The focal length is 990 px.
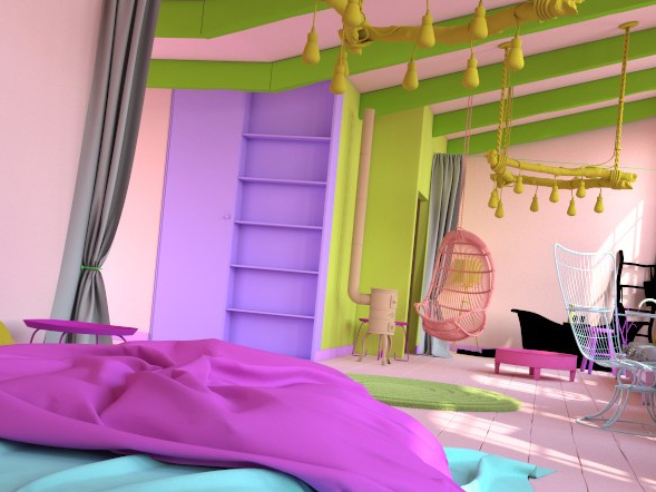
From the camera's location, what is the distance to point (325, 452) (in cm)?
273

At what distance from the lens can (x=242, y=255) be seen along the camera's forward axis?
10725 millimetres

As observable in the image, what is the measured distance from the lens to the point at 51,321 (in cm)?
530

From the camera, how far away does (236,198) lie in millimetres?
10575

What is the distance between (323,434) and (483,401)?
15.3 feet

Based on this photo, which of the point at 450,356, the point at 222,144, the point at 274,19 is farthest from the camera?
the point at 450,356

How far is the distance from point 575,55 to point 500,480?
774cm

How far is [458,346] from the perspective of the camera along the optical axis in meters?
15.3

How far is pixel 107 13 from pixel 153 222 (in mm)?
4829

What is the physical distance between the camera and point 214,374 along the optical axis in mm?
3371

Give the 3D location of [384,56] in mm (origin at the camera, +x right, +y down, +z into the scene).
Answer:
(536, -1806, 9479)

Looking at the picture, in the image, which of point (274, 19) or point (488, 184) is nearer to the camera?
point (274, 19)

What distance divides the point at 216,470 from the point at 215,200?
314 inches

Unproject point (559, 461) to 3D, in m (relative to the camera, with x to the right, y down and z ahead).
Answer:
(1.16, 1.08, 5.03)

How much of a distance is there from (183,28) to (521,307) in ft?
29.2

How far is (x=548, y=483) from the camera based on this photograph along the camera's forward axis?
4359 millimetres

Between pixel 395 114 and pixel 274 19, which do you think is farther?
pixel 395 114

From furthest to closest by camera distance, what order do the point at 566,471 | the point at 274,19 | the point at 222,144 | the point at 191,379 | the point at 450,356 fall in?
the point at 450,356
the point at 222,144
the point at 274,19
the point at 566,471
the point at 191,379

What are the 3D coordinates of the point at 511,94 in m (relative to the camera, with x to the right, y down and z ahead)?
(2.37, -1.97, 12.98)

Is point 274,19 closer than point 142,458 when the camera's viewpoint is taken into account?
No

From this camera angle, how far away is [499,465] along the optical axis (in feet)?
14.5

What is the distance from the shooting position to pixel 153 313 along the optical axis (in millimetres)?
10658

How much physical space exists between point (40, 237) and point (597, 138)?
443 inches
